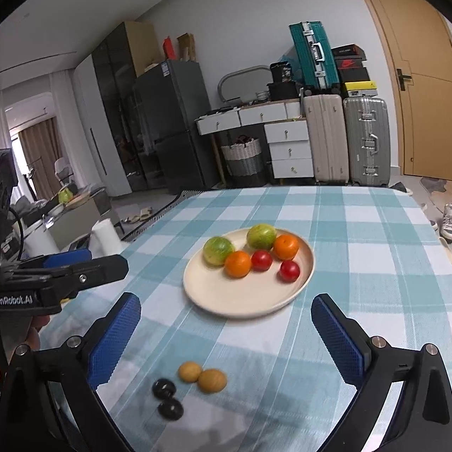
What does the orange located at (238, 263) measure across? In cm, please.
4.0 cm
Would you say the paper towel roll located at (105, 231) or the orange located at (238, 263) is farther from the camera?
the paper towel roll
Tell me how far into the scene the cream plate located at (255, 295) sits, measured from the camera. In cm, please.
29.0 cm
